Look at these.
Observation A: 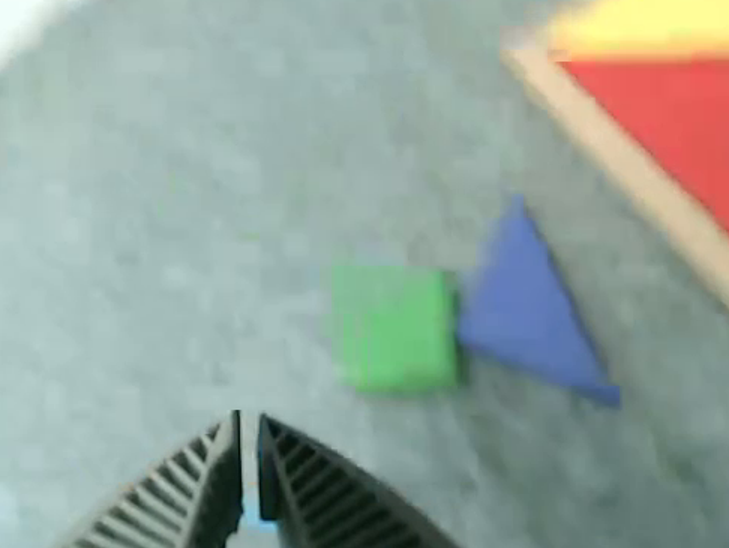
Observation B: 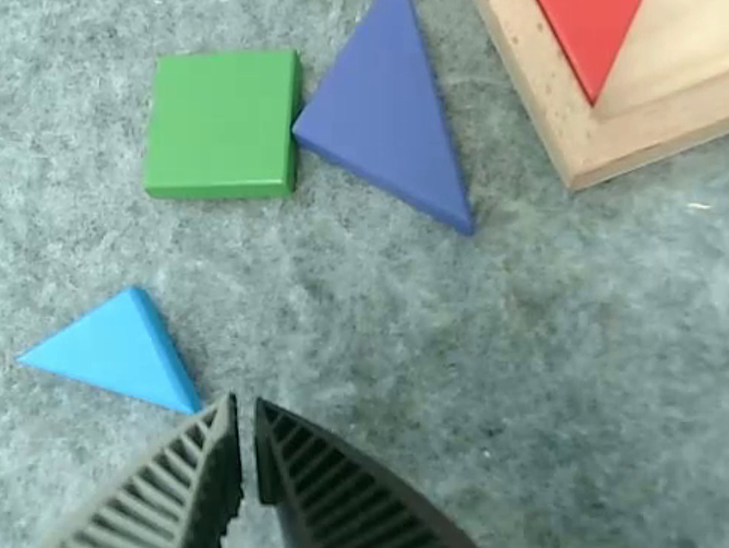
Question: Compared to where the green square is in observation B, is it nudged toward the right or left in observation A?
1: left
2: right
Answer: 2

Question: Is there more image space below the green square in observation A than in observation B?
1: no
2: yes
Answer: 1

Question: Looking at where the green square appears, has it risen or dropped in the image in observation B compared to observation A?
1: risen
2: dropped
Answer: 1

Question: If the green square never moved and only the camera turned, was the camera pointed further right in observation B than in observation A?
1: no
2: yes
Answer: 2

